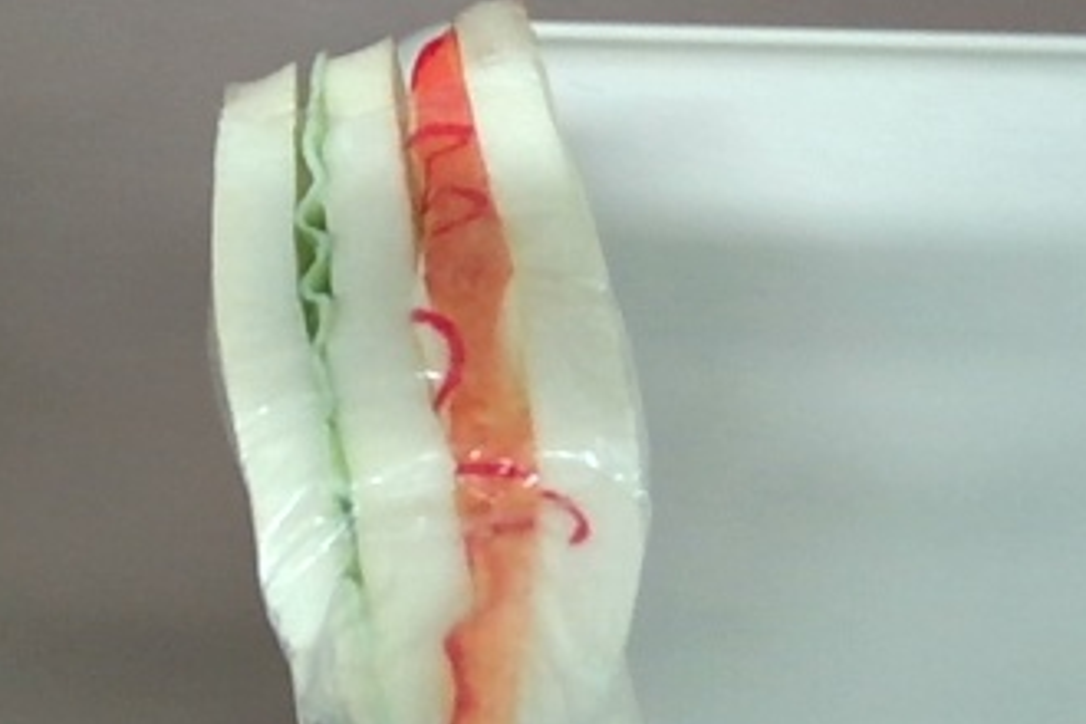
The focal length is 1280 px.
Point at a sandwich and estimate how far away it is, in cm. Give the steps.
Pixel: (429, 505)
Opposite edges: (262, 585), (645, 524)
Size in pixels = √((645 - 262)² + (585 - 524)²) = 388 px
Real size ≈ 4.5 cm
Depth = focal length · real size / size in pixels = 1280 · 4.5 / 388 = 14.8 cm
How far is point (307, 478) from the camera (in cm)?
15.2
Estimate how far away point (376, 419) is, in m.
0.152
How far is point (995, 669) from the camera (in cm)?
33.0
